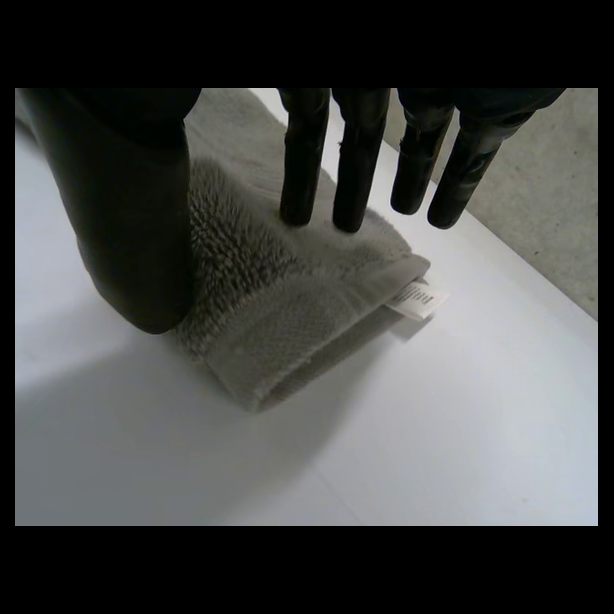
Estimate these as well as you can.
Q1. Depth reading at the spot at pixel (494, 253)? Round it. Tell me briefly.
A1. That's 20 in.

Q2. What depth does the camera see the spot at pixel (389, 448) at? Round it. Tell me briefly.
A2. Approximately 11 in.

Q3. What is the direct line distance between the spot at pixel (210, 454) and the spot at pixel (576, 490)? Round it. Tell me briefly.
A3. Around 12 in, point to point.

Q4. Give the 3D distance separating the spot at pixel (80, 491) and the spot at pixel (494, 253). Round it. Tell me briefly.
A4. approx 21 in

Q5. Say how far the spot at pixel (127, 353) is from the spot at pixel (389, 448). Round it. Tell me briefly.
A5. Somewhere around 8 in.

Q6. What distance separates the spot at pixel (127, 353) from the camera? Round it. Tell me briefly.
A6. The depth is 9 in.

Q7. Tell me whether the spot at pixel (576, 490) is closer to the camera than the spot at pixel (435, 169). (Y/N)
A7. Y.

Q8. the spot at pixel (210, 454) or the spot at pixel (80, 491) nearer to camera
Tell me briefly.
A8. The spot at pixel (80, 491).

